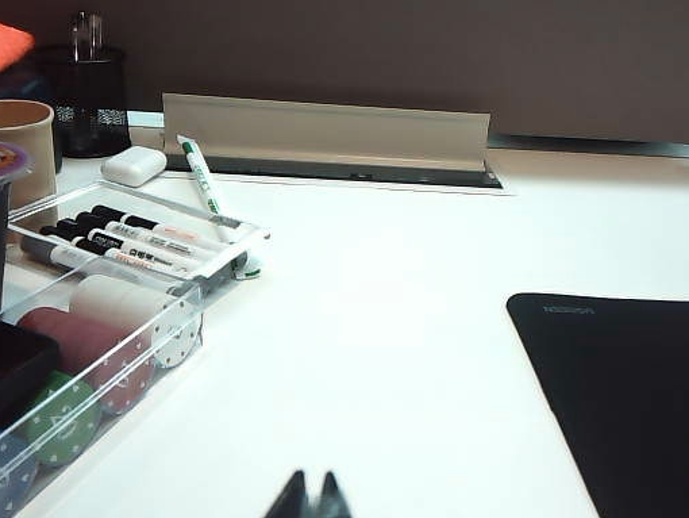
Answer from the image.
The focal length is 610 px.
the spot at pixel (x=520, y=161) camera range (inches) = 28.4
the spot at pixel (x=655, y=268) camera range (inches) = 19.6
the spot at pixel (x=428, y=230) camera range (inches) = 21.3
the spot at pixel (x=199, y=85) camera range (inches) = 28.0
the spot at pixel (x=185, y=45) camera range (inches) = 27.0
